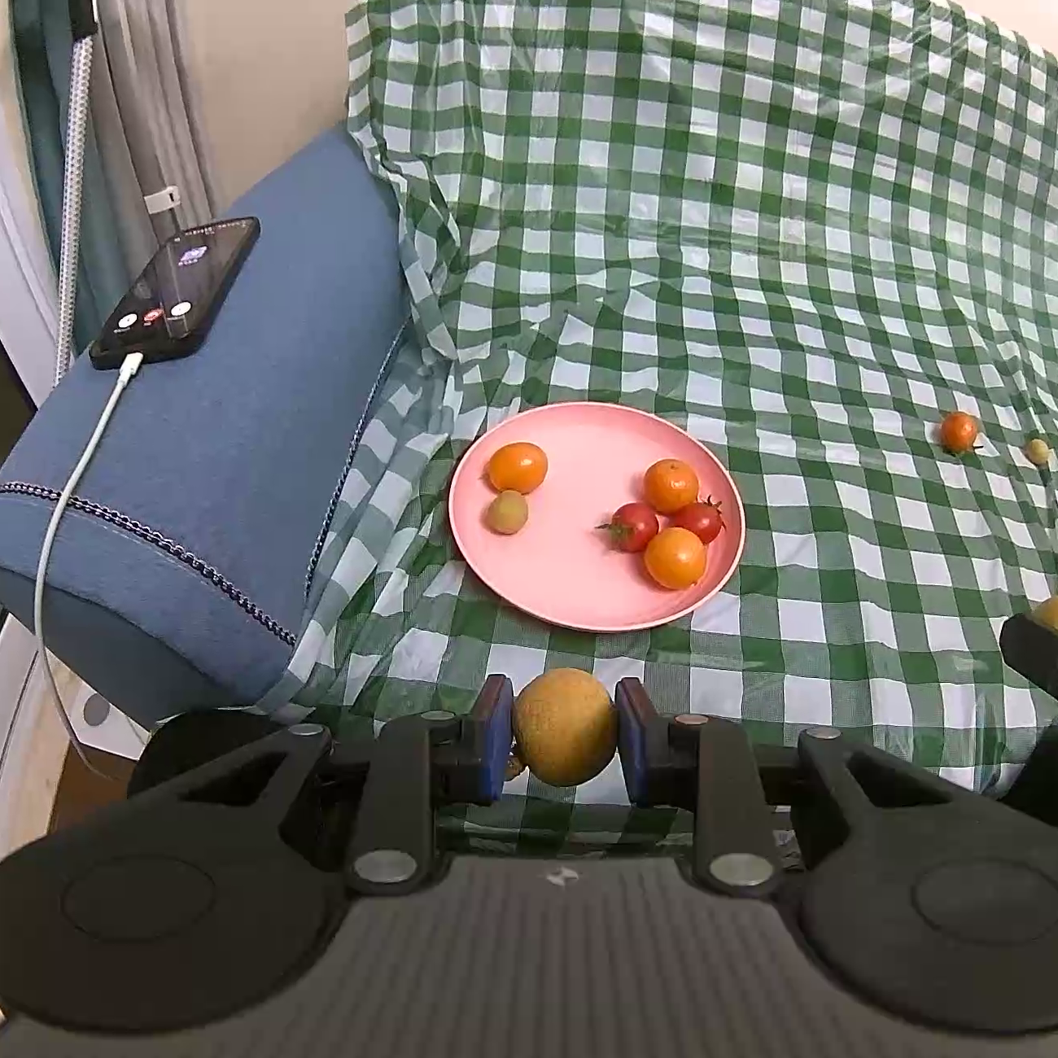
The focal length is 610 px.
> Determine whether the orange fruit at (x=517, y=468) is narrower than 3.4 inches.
Yes
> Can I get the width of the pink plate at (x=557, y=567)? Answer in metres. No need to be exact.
0.20 metres
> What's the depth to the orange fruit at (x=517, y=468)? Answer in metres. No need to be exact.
0.41 metres
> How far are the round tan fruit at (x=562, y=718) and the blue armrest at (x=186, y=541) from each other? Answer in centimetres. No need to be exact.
20 centimetres
